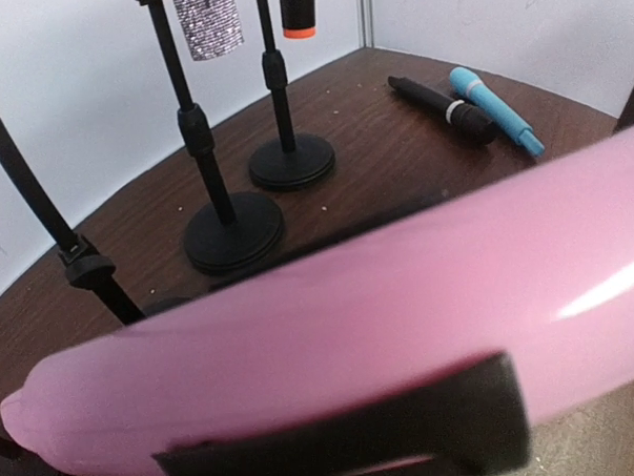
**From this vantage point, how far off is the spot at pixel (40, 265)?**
0.384m

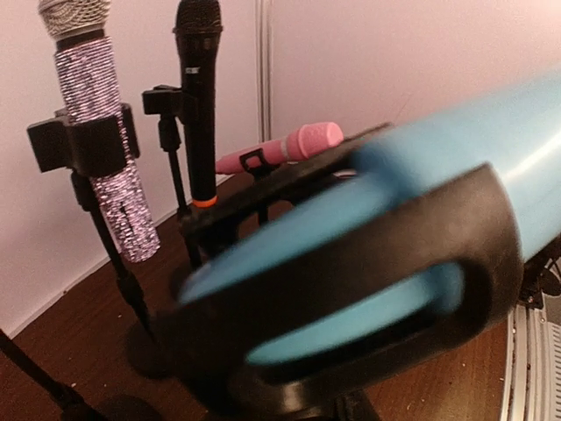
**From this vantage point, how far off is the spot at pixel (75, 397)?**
0.173m

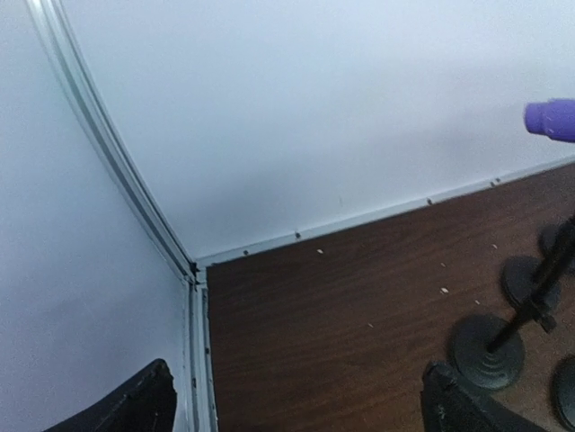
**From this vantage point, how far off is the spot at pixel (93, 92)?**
0.310m

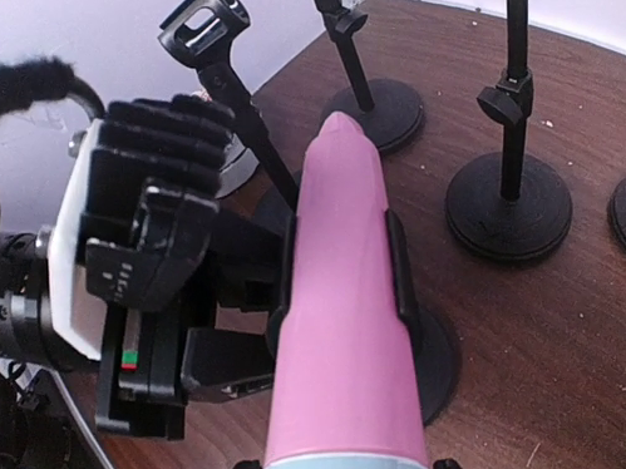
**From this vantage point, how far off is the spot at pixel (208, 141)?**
0.076m

